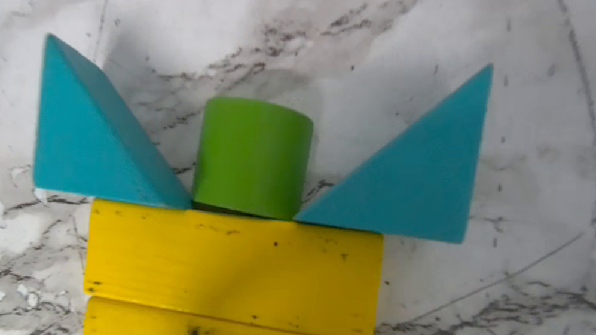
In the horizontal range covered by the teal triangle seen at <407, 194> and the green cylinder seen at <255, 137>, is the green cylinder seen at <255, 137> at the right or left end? left
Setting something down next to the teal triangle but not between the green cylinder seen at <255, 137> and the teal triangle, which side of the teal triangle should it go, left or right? right
